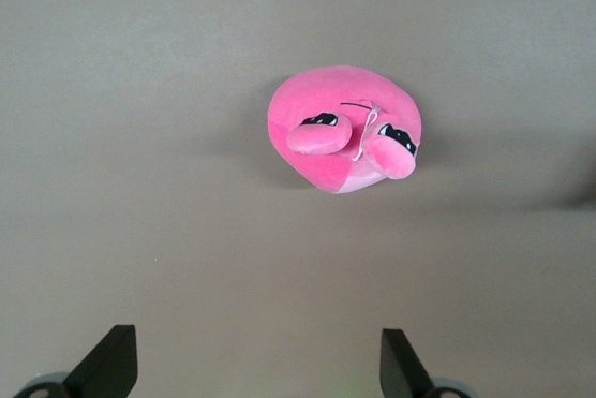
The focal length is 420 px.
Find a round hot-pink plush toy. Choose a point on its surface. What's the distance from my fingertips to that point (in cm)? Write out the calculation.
Where the fingertips would meet: pixel (258, 354), depth ~ 16.4 cm
Round hot-pink plush toy: pixel (344, 126), depth ~ 39.0 cm
Ahead = object depth - fingertip depth = 39.0 - 16.4 = 22.6 cm
Right of the fingertips ~ 6.6 cm
Down from the fingertips ~ -12.9 cm
Total distance = sqrt(ahead**2 + right**2 + down**2) = sqrt(22.6**2 + 6.6**2 + (-12.9)**2) = 26.8 cm
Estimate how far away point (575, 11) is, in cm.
51.6
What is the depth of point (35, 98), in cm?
59.1
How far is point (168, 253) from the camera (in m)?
0.64
